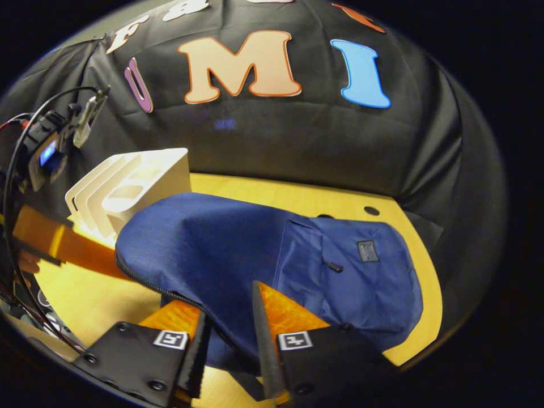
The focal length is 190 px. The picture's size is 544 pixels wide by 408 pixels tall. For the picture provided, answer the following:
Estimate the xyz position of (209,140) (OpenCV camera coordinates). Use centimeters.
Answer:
(-21.1, -25.6, 57.8)

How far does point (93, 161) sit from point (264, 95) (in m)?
0.818

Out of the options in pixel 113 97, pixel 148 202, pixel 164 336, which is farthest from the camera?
pixel 113 97

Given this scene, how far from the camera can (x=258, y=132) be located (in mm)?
535

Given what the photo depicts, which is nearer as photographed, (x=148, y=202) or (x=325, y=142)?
(x=148, y=202)

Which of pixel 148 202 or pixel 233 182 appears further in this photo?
pixel 233 182

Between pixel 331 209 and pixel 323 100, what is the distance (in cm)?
35.5

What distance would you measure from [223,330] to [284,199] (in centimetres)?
46.2

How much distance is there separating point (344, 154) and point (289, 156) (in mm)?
177

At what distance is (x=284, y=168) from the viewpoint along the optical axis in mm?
603

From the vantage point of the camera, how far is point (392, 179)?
0.534 metres

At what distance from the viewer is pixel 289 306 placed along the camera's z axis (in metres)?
0.103

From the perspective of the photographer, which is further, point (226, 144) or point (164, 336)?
point (226, 144)

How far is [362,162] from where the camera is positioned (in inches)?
20.81

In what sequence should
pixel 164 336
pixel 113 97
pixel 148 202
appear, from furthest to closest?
1. pixel 113 97
2. pixel 148 202
3. pixel 164 336

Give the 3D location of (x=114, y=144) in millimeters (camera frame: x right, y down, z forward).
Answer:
(-657, -307, 525)

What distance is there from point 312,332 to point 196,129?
673mm

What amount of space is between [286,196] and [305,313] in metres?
0.471

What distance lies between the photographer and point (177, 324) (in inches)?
2.77

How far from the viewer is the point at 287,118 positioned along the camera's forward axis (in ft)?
1.605

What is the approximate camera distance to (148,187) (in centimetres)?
23.6

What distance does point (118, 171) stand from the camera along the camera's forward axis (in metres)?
0.313

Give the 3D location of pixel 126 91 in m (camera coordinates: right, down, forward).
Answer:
(-0.504, -0.497, 0.382)
